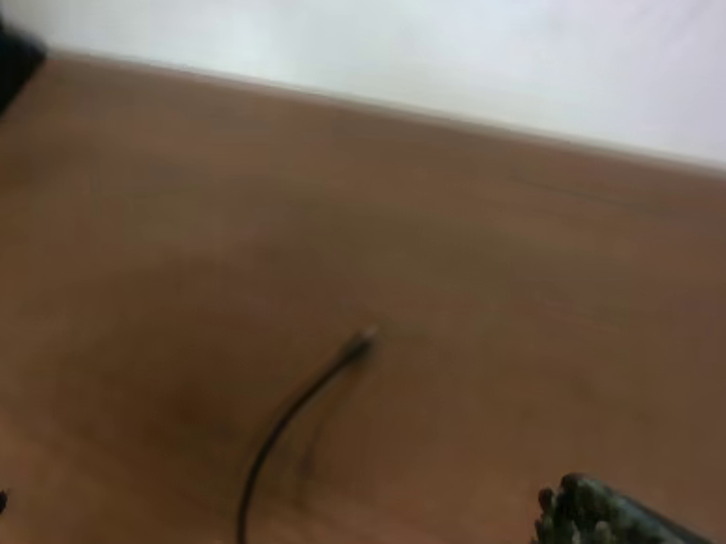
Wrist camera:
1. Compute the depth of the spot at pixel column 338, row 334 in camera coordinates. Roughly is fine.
40 cm.
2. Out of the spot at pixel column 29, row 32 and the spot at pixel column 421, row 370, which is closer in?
The spot at pixel column 421, row 370.
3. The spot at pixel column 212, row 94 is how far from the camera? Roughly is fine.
63 cm.
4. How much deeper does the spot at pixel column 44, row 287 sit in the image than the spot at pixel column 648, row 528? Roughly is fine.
34 cm.
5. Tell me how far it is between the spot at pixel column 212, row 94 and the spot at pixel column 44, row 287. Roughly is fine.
30 cm.
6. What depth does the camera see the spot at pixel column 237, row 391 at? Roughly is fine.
37 cm.
